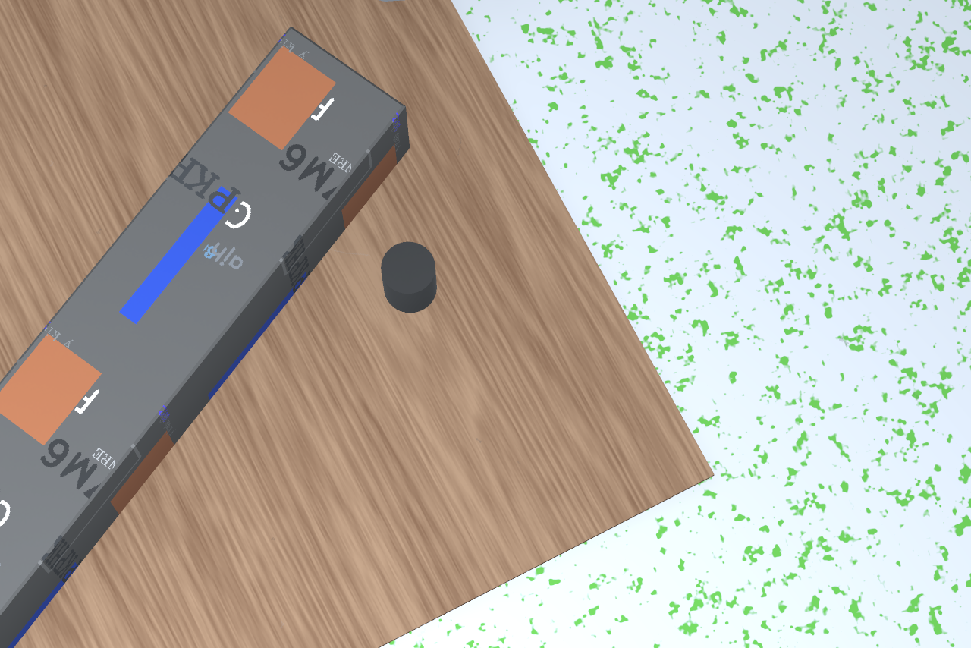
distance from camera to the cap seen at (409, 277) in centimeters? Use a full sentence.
The cap seen at (409, 277) is at a depth of 78.4 cm.
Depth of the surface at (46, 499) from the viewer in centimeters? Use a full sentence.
The estimated depth of the surface at (46, 499) from the camera is 74.7 cm.
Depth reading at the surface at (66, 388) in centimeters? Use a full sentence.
The surface at (66, 388) lies at roughly 75.7 cm from the camera.
